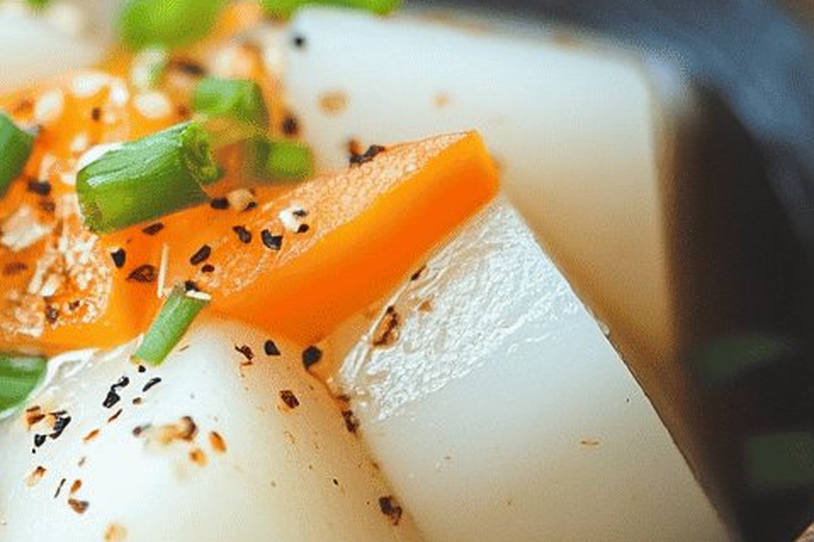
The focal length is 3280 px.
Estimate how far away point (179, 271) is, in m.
0.251
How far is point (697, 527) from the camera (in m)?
0.251
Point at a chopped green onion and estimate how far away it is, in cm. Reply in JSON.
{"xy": [146, 177], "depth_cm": 24.9}
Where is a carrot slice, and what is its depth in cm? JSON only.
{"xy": [337, 237], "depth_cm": 24.8}
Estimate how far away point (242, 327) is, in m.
0.249
